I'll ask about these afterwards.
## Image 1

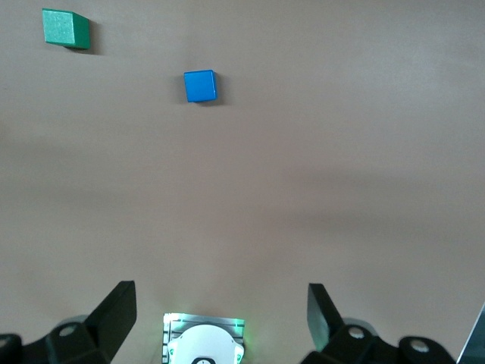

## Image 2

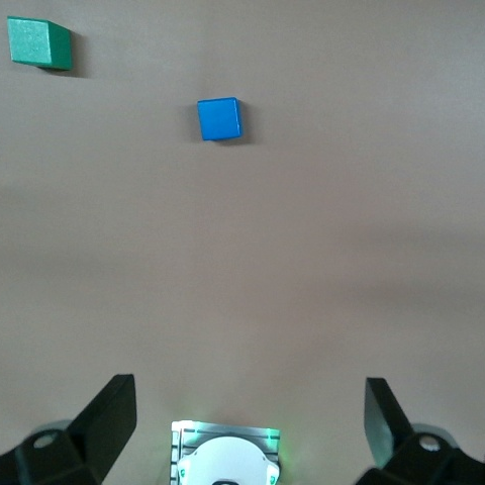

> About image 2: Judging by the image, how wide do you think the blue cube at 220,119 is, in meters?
Approx. 0.05 metres
